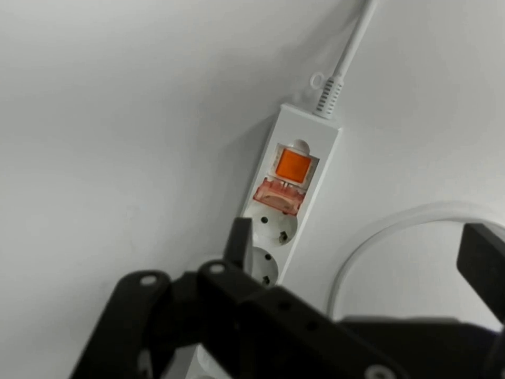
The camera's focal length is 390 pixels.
### The orange button: how wide? Use millimeters. Digits only.
23

### Depth to the orange button, please. Use millimeters. Digits only.
291

